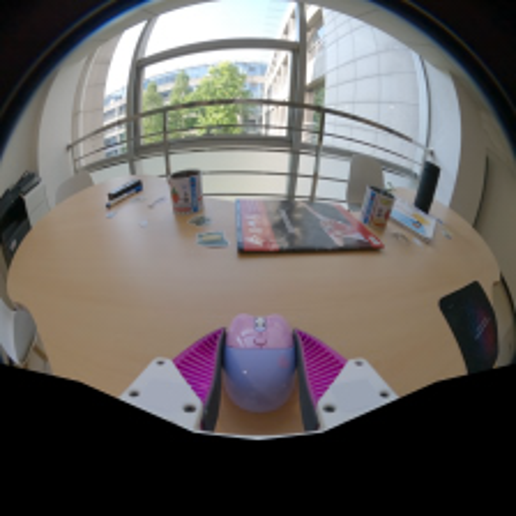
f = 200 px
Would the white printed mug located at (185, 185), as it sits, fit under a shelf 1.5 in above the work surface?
no

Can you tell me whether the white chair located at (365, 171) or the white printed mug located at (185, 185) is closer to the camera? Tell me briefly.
The white printed mug.

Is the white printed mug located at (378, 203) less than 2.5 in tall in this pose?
no

